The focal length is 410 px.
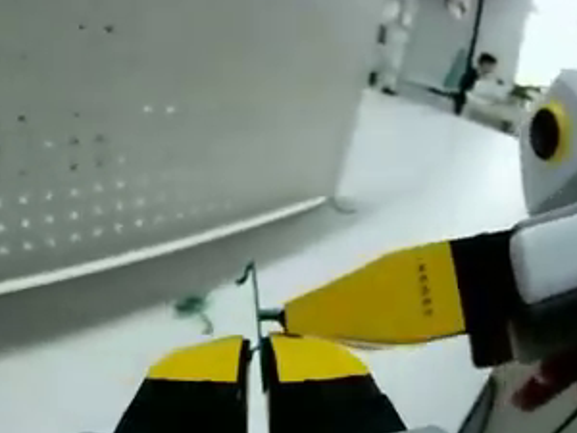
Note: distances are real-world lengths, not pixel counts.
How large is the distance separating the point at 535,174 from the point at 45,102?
0.35 metres

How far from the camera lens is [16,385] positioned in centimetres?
25.7

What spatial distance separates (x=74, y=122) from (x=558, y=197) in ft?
1.18

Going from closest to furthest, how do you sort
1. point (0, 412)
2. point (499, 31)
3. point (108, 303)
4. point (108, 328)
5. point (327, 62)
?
point (0, 412)
point (108, 328)
point (108, 303)
point (327, 62)
point (499, 31)

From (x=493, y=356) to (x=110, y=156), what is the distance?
358 millimetres

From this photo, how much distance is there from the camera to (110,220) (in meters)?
0.40

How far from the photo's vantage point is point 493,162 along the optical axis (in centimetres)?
122.3

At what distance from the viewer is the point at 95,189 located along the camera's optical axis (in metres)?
0.37

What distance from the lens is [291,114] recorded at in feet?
1.76

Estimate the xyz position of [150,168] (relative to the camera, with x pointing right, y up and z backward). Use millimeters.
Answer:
(-143, 48, -407)

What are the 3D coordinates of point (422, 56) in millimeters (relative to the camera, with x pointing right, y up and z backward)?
(1829, 2049, -4964)

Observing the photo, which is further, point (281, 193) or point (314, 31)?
point (281, 193)

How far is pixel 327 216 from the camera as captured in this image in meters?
0.66

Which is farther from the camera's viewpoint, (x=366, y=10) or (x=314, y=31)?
(x=366, y=10)

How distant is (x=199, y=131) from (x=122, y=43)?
5.49 inches

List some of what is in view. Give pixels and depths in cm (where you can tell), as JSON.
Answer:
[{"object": "loose green hook", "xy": [189, 303], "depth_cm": 40.9}, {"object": "thin dark rod", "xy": [258, 310]}, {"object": "white pegboard mounting plate", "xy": [72, 99], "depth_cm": 30.7}]

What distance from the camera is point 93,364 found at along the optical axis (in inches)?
12.12

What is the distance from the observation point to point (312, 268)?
1.710ft
